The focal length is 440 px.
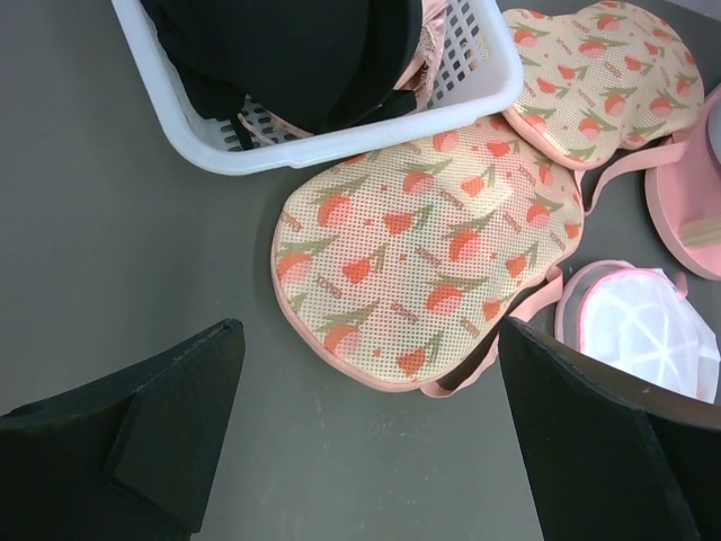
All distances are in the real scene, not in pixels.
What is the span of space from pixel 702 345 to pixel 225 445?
44.0 cm

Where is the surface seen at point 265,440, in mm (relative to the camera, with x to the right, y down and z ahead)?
(-74, 124, 322)

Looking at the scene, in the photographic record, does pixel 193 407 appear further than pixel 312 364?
No

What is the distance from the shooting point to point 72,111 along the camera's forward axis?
32.6cm

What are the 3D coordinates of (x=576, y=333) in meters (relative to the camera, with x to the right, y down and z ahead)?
(0.184, 0.054, 0.384)

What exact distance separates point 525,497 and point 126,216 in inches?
15.66

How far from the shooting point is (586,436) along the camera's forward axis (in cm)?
8.8

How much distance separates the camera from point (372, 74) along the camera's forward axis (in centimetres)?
26.8

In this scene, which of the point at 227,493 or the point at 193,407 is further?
the point at 227,493

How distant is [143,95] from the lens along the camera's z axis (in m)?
0.34

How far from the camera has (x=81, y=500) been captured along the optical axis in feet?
0.23

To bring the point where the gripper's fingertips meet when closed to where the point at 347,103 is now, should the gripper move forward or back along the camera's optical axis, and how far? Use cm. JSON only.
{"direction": "forward", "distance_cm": 13.9}

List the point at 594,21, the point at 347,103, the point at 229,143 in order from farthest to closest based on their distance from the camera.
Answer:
the point at 594,21 → the point at 229,143 → the point at 347,103

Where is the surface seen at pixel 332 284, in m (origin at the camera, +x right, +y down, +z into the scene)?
(-0.024, 0.010, 0.321)

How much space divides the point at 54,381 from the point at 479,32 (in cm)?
39.9

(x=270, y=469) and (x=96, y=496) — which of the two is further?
(x=270, y=469)

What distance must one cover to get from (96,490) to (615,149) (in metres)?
0.55

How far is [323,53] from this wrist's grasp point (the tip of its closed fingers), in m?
0.19

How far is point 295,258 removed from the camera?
323mm

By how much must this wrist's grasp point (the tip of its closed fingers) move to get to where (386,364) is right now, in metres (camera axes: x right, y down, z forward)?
(0.014, 0.047, 0.162)

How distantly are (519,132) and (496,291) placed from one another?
15.4cm

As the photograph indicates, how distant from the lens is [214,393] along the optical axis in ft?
0.40

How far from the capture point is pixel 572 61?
0.44 metres

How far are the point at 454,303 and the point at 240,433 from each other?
18.4cm

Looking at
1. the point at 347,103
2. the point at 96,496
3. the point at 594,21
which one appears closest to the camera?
the point at 96,496

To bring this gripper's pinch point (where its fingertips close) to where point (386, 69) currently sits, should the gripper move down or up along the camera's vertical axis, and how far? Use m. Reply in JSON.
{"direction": "up", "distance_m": 0.140}

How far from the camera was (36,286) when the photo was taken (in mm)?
296
